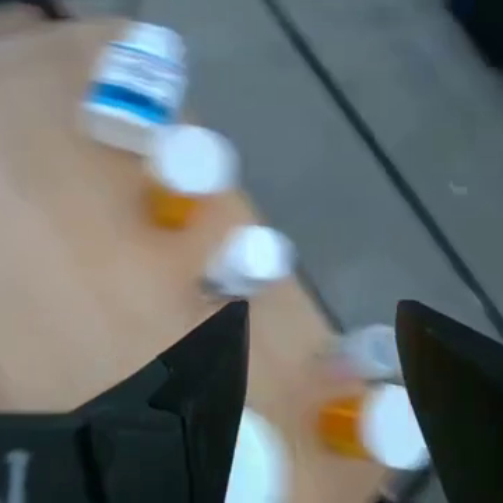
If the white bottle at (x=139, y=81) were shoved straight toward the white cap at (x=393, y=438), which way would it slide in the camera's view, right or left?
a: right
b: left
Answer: a
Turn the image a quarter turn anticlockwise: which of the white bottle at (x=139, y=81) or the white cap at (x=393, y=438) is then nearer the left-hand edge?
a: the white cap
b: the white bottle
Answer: b
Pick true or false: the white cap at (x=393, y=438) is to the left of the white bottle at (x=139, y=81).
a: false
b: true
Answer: a
